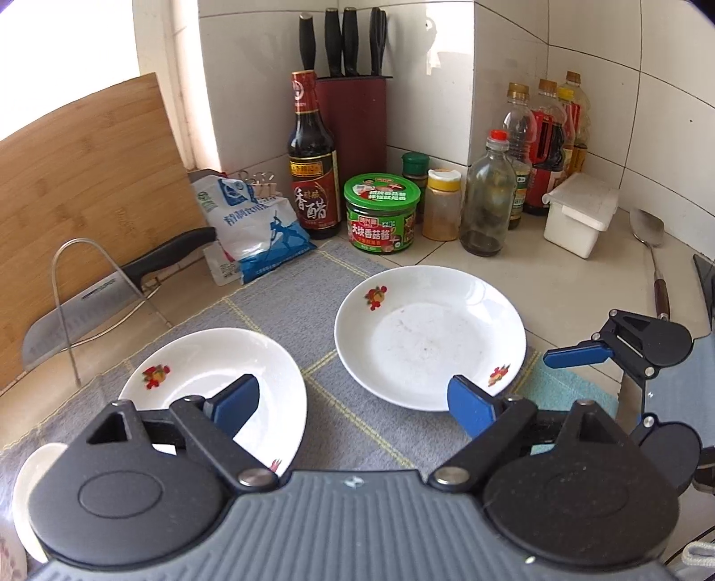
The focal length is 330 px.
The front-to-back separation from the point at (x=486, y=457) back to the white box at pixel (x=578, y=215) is 33.4 centimetres.
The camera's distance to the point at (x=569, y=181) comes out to 50.1 centimetres.
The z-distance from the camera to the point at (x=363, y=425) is 26.5 centimetres.
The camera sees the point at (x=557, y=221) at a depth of 44.2 centimetres.
